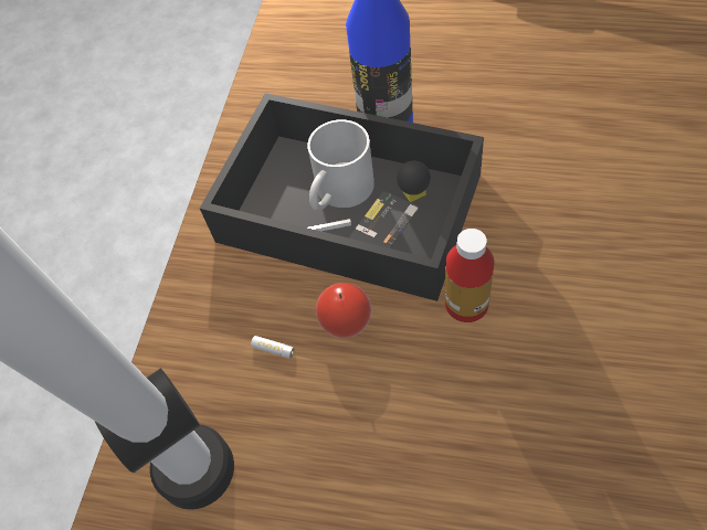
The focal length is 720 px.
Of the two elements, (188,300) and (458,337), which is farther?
(188,300)

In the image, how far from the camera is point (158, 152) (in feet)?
6.10

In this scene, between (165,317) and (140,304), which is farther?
(140,304)

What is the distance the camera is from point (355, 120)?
3.064 feet

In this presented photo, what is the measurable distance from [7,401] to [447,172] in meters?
1.11

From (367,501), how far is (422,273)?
255mm

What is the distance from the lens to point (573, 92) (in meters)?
1.01

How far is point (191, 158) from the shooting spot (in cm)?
183.9

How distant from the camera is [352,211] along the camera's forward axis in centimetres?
93.8

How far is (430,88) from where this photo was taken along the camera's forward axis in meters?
1.04

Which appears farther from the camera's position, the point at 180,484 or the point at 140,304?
the point at 140,304

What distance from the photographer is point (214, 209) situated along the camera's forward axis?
2.853 ft

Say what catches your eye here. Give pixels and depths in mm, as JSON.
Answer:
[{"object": "ball", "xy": [413, 178], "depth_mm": 879}, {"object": "battery", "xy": [272, 347], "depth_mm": 832}, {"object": "card", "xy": [384, 221], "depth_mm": 923}, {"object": "mug", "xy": [340, 179], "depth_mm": 892}]

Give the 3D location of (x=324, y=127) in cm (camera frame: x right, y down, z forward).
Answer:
(-3.7, -17.5, 91.2)

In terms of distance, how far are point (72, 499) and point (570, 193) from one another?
3.602 ft

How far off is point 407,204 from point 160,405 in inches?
17.92

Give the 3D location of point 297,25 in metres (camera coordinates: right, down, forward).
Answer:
(-0.089, -0.382, 1.147)

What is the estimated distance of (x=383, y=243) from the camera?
905 mm
